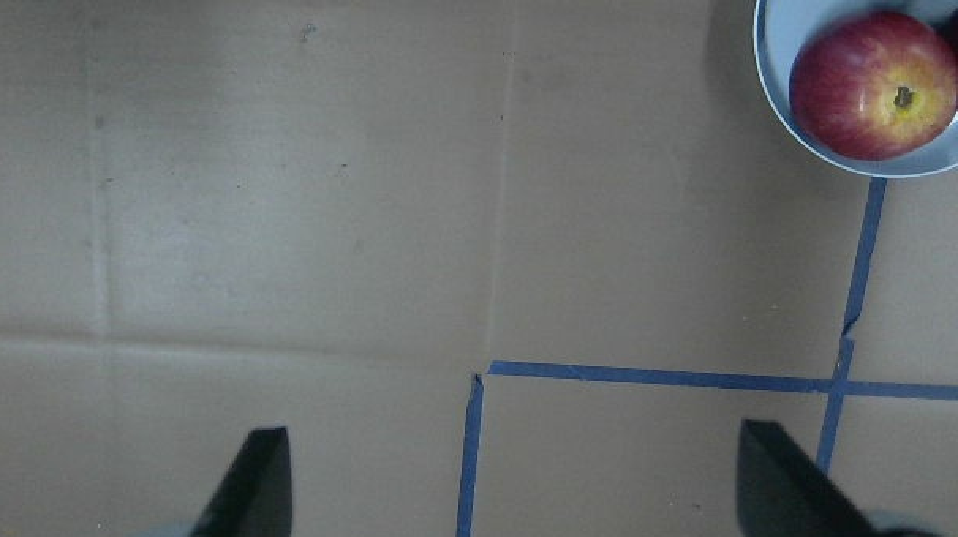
**Assuming grippers parked at each side edge of the image and the closer one picks things up, will the right gripper pick up the apple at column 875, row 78?**
yes

**Which side of the apple would you tap to send it toward the middle of the picture, right or left?**
right

